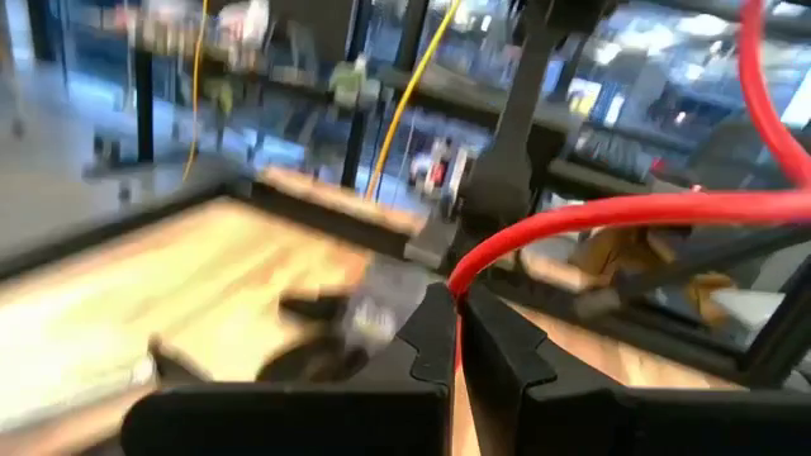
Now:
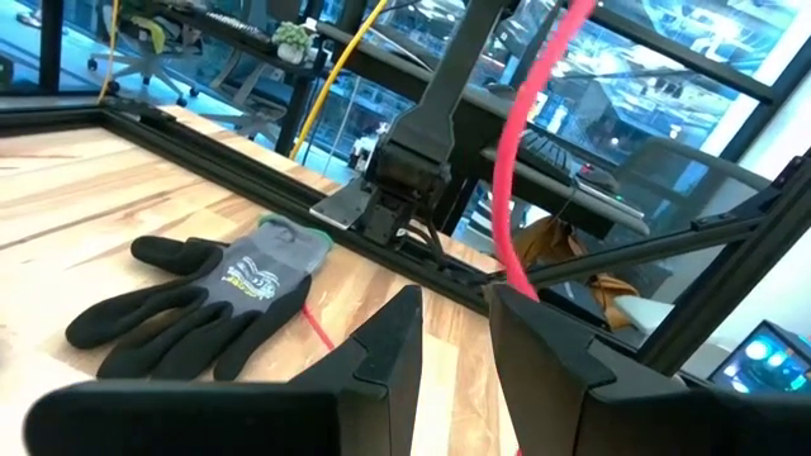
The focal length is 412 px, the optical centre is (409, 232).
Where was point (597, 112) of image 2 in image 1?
[656, 91]
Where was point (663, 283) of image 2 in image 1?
[764, 265]
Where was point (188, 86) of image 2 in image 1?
[254, 132]
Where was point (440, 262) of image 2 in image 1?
[529, 280]
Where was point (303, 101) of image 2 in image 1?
[362, 134]
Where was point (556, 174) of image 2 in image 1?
[628, 175]
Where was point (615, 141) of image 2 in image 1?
[681, 116]
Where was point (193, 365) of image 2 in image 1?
hidden
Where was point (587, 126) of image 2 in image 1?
[648, 105]
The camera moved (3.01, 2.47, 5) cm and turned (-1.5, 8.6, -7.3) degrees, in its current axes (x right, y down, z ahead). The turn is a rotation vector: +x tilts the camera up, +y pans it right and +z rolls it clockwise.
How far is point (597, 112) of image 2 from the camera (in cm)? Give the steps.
In image 1: (656, 91)
Lens distortion: small
Corrected for the turn = (656, 91) rotated by (1.5, -8.6, 7.3) degrees = (595, 117)
Disparity in y = 117 - 112 = 5 px, too small to triangulate
Depth ≈ 307.2 cm
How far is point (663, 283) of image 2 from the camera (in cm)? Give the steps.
In image 1: (764, 265)
Lens distortion: small
Corrected for the turn = (764, 265) rotated by (1.5, -8.6, 7.3) degrees = (662, 288)
Disparity in y = 288 - 283 = 5 px, too small to triangulate
Depth ≈ 96.7 cm
